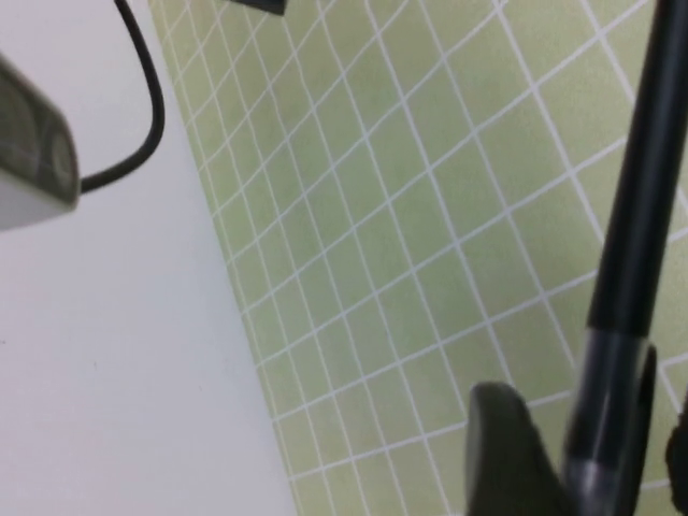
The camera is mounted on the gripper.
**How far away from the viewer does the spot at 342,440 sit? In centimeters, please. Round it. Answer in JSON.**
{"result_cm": 50}

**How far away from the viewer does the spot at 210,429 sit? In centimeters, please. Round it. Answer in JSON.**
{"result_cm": 56}

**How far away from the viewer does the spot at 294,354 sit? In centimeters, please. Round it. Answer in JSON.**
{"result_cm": 53}

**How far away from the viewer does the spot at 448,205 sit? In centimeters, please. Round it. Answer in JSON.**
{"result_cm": 39}

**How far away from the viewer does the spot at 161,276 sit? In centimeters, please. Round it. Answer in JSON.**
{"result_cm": 58}

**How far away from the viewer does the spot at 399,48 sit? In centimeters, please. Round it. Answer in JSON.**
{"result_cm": 41}

